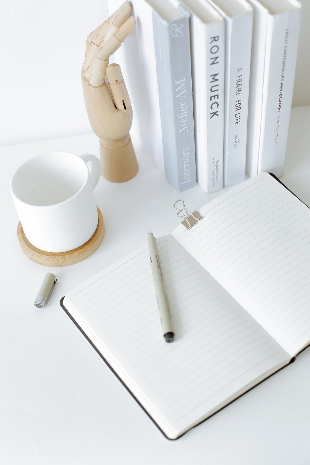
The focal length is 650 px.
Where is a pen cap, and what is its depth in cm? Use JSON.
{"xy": [45, 289], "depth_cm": 63.2}
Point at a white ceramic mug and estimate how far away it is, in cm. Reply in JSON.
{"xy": [57, 199], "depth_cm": 68.2}
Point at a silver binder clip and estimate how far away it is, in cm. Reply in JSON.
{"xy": [188, 218], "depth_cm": 64.6}
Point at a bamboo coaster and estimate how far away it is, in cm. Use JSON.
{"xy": [62, 255], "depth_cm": 65.1}
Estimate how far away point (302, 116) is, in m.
0.786
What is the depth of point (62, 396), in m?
0.575
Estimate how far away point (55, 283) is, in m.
0.646
